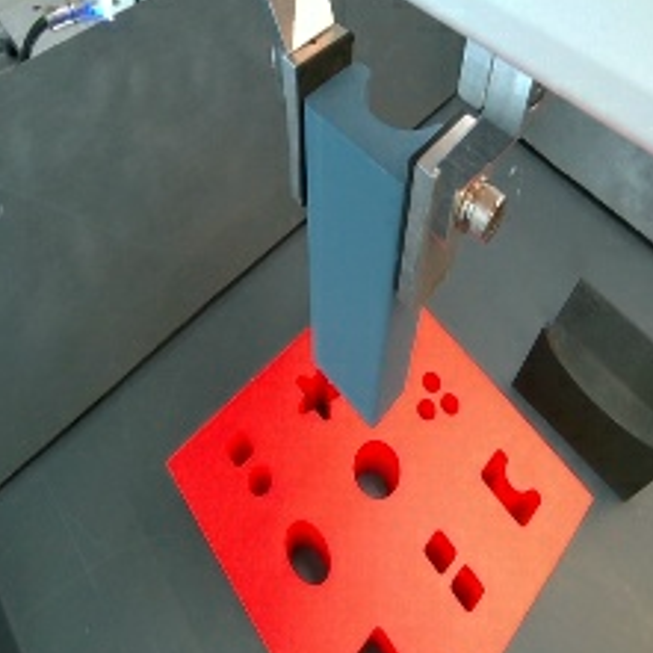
- distance from camera to the fixture near [604, 382] (mm): 430
- nearest to cam (the column near [356, 258]|the spot at pixel [69, 72]): column near [356, 258]
- greater camera distance (the spot at pixel [571, 456], the spot at pixel [311, 178]): spot at pixel [571, 456]
- measured distance the column near [356, 258] to the fixture near [604, 382] (mm): 390
- depth order the spot at pixel [320, 356] vs the spot at pixel [234, 39] - farther: spot at pixel [234, 39]
- viewer distance to the spot at pixel [75, 72] (mm): 379
- viewer distance to the spot at pixel [196, 72] (mm): 431
